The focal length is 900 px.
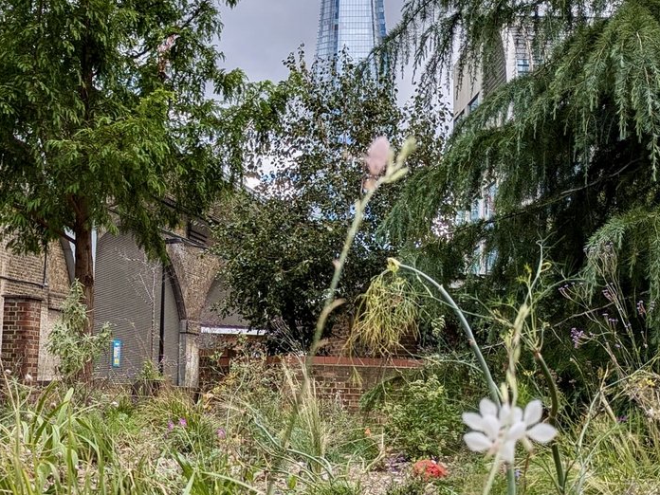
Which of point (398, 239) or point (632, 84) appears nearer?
point (632, 84)

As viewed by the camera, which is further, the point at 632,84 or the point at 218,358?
the point at 218,358

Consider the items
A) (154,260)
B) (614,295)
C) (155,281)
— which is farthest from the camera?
(155,281)

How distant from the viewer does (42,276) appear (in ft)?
55.9

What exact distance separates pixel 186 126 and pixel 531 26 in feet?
12.4

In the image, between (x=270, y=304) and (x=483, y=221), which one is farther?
(x=270, y=304)

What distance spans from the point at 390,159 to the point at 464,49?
21.5 ft

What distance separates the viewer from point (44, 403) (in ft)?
11.2

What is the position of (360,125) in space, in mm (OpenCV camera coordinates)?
(389, -1648, 12378)

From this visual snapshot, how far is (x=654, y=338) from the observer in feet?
18.4

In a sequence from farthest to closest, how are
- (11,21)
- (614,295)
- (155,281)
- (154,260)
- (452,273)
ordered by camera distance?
(155,281)
(154,260)
(11,21)
(452,273)
(614,295)

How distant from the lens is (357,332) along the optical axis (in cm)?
851

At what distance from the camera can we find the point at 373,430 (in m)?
6.08

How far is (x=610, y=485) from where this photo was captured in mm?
3877

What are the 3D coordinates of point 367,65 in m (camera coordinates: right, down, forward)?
(0.30, -1.53, 7.71)

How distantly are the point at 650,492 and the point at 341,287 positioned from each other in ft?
26.7

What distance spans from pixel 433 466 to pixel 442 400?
2.24m

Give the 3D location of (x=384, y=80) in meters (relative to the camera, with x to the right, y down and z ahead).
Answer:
(0.43, -1.38, 7.56)

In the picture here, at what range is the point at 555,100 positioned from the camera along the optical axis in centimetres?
610

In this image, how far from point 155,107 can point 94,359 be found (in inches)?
135

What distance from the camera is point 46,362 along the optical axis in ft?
48.1

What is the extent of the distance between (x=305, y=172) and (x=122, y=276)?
963 cm

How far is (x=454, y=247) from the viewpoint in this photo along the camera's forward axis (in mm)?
6872
